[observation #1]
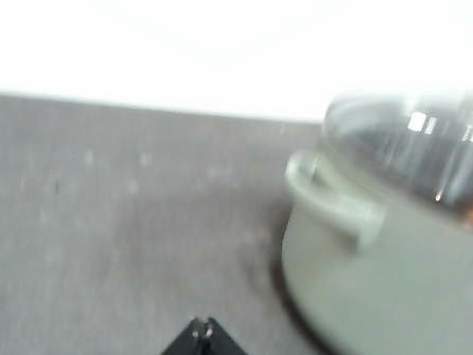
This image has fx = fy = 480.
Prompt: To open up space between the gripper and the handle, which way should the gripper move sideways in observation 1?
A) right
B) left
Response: B

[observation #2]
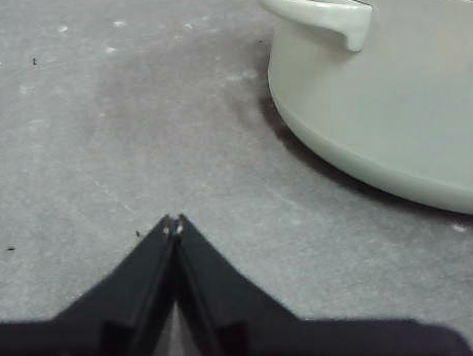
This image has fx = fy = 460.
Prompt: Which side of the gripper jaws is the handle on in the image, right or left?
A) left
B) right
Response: B

